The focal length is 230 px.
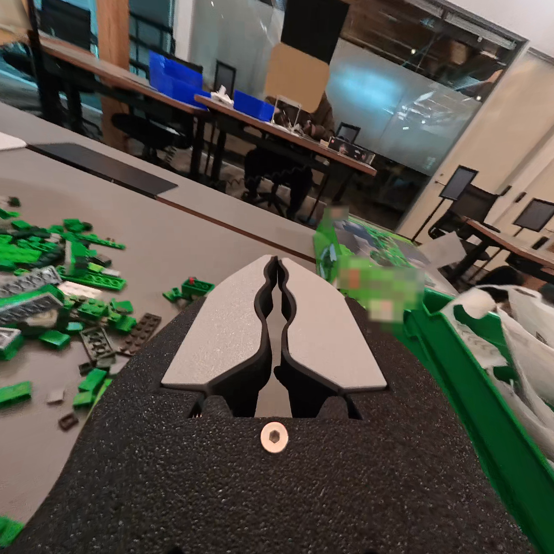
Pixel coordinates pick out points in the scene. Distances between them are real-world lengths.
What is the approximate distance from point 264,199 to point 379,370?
2.546 meters

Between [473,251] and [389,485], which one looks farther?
[473,251]

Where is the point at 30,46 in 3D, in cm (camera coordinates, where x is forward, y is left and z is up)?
(131.9, 139.9, 130.9)

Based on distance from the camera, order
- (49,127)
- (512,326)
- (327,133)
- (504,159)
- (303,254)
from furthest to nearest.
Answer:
1. (504,159)
2. (327,133)
3. (49,127)
4. (303,254)
5. (512,326)

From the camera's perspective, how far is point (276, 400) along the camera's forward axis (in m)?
0.216

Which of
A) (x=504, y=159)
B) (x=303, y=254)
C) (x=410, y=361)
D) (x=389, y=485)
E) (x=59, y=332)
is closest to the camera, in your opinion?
(x=389, y=485)

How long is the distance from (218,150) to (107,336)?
2.001 m

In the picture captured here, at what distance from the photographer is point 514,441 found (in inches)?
4.40

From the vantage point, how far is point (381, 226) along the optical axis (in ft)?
12.858

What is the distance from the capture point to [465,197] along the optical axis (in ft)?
8.523

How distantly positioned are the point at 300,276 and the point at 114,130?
3.142 metres

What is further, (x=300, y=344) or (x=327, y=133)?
(x=327, y=133)

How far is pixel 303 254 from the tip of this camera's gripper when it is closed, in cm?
33.6

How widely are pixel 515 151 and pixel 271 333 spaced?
460.1 centimetres

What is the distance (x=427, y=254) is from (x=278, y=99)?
1.978 m

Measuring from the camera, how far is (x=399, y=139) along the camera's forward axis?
322.5cm

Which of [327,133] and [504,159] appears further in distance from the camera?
[504,159]

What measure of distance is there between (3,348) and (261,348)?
208mm

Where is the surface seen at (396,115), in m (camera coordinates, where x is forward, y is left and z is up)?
(3.090, -1.586, 2.150)

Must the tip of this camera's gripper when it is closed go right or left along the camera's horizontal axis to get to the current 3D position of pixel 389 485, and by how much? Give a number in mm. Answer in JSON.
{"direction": "right", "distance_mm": 21}

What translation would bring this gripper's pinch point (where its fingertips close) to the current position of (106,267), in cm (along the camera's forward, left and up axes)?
(12.8, 19.9, 0.1)

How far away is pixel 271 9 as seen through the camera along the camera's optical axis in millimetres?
2818

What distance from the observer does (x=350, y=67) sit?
115.02 inches

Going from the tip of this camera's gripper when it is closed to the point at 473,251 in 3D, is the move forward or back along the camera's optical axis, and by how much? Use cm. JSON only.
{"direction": "forward", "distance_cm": 185.8}

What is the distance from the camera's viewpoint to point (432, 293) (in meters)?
0.208

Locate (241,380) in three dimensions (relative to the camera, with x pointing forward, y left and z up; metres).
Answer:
(0.067, 0.010, -0.030)

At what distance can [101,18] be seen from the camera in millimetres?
1939
